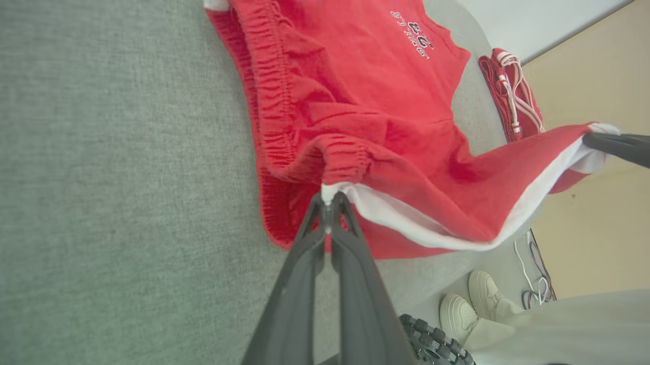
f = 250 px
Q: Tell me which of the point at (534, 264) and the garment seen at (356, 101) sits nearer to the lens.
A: The garment seen at (356, 101).
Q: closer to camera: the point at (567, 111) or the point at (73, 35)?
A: The point at (73, 35).
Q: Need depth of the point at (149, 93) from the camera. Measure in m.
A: 0.117 metres.
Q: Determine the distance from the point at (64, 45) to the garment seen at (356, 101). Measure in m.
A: 0.161 metres.
